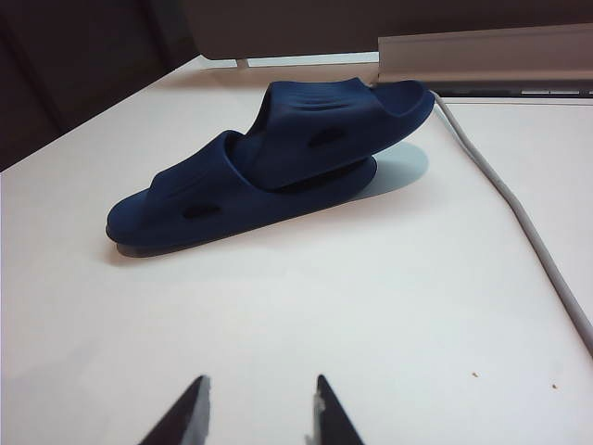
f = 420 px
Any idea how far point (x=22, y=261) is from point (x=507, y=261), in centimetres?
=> Approx. 48.3 cm
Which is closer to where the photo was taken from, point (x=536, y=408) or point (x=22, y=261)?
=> Point (x=536, y=408)
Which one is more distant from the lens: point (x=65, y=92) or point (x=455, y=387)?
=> Point (x=65, y=92)
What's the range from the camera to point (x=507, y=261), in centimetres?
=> Approx. 31.9 cm
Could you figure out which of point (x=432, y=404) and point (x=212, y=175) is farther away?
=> Point (x=212, y=175)
